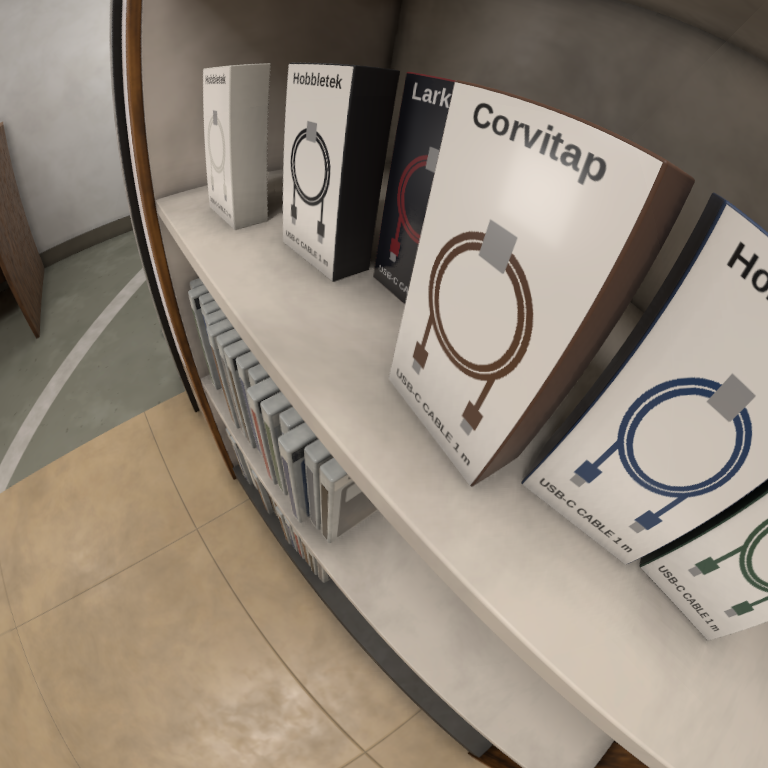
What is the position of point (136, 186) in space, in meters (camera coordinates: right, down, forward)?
(-0.399, -0.319, 0.437)

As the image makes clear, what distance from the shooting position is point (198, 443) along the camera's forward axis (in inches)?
33.36

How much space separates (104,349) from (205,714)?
43.84 inches

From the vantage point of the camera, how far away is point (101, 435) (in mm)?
798

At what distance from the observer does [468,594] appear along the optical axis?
0.13 m

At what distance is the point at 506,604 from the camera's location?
120 mm

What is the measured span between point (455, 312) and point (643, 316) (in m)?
0.07

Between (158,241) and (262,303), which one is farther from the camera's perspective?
(158,241)

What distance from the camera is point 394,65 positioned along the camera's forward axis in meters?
0.36

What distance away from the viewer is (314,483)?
1.034 ft

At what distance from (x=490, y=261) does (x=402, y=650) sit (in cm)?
40.5

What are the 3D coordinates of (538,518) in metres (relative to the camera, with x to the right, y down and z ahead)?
(0.069, 0.060, 0.146)

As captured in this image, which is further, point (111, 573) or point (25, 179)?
point (25, 179)

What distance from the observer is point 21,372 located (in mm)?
859

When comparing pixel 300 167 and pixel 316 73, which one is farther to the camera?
pixel 300 167

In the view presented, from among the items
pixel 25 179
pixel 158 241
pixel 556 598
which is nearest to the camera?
pixel 556 598

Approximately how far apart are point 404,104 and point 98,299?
1547 mm

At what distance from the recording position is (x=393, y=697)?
53.6 cm

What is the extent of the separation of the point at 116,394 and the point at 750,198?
1.33m

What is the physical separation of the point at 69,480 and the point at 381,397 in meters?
1.00

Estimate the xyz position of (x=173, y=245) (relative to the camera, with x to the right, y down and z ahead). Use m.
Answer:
(-0.254, -0.167, 0.370)

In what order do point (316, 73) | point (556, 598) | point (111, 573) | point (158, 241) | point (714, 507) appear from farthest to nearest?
1. point (111, 573)
2. point (158, 241)
3. point (316, 73)
4. point (556, 598)
5. point (714, 507)

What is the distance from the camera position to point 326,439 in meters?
0.17
